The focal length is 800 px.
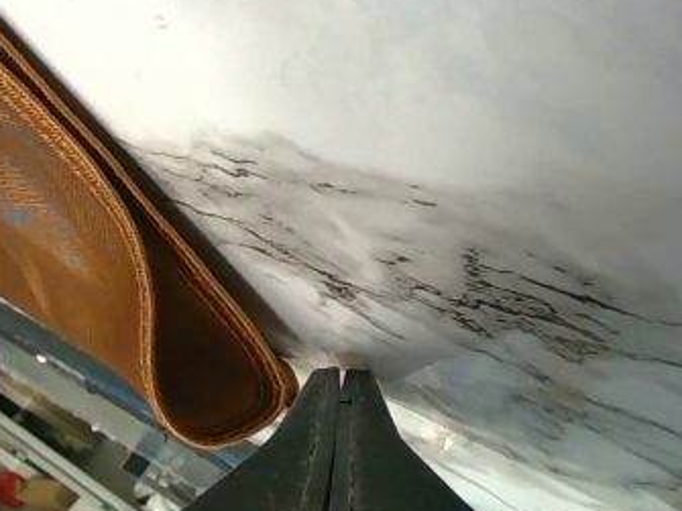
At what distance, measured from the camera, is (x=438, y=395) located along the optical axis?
0.439ft

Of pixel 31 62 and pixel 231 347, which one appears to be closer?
pixel 31 62

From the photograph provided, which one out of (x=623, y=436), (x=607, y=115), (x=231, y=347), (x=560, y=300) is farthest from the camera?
(x=231, y=347)

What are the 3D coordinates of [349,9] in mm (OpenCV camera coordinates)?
(1, -19, 64)

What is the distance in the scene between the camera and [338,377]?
0.142m

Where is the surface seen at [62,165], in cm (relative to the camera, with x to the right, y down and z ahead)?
(-4.5, -1.5, 13.3)

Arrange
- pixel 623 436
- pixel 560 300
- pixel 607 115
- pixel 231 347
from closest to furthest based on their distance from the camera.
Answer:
1. pixel 607 115
2. pixel 560 300
3. pixel 623 436
4. pixel 231 347

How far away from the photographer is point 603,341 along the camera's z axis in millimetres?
85

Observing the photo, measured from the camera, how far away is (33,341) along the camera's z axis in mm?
476

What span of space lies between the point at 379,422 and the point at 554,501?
0.055m

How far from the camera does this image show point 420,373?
0.423 feet

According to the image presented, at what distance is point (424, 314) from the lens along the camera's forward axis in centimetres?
10.7

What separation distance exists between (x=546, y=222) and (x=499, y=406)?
0.179 ft

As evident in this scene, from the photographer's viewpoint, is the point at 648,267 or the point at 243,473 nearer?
the point at 648,267

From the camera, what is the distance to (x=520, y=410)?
117 millimetres

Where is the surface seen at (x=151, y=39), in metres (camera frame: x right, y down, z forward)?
(-0.020, -0.023, 0.087)

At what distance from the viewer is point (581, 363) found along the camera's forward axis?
0.092 m

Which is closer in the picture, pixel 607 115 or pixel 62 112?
pixel 607 115

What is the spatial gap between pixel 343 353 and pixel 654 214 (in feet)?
0.287

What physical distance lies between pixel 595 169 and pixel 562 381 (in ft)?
0.146

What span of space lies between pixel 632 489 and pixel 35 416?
2621 millimetres

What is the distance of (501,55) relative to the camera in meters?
0.058

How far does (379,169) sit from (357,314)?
44mm
